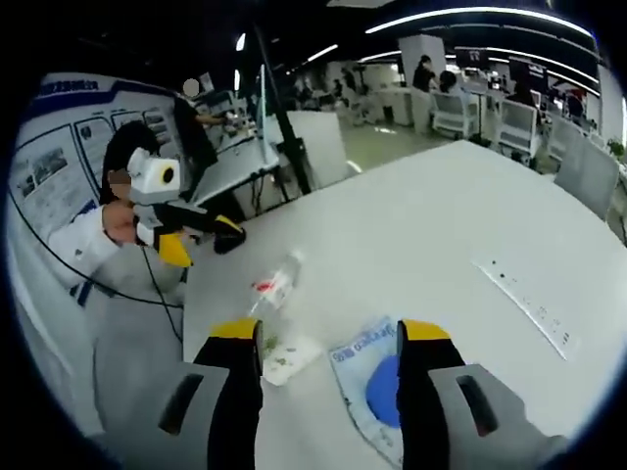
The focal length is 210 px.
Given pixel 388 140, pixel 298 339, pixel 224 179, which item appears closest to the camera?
pixel 298 339

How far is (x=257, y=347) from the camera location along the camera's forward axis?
0.08 metres

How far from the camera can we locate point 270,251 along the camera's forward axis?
46.2cm

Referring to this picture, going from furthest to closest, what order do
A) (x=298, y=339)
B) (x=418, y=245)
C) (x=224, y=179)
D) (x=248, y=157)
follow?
(x=248, y=157) → (x=224, y=179) → (x=418, y=245) → (x=298, y=339)

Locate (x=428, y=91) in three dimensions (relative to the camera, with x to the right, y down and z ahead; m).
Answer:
(1.623, -2.147, 2.405)

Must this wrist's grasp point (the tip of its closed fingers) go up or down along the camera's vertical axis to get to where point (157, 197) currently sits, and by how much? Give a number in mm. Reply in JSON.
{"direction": "up", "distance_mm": 99}

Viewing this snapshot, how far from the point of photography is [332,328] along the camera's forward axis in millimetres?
290

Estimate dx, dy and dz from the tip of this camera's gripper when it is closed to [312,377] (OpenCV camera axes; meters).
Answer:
(-0.029, 0.152, 0.107)

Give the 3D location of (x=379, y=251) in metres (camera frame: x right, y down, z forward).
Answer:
(0.107, 0.043, 0.391)

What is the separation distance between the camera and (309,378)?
0.23m

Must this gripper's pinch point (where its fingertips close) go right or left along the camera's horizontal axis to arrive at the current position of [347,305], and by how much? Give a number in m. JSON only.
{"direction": "right", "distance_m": 0.025}

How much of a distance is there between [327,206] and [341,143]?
5.391 feet

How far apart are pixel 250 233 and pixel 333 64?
211.93 inches

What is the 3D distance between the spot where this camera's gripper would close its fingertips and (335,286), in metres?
0.23

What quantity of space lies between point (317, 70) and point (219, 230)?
18.221 ft

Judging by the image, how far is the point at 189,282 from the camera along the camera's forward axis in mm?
434

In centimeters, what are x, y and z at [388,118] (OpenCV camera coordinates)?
(143.7, -247.7, 404.1)

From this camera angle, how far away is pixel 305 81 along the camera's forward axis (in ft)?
14.01

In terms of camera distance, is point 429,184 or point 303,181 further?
point 303,181

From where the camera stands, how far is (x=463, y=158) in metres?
0.62

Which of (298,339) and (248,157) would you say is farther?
(248,157)

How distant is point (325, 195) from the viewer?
0.60m

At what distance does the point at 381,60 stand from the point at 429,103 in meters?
2.39

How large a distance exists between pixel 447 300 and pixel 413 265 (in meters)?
0.09

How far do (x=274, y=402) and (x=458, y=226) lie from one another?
47.4 cm

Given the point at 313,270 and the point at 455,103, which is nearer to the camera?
the point at 313,270

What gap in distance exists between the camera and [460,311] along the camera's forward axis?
0.25 metres
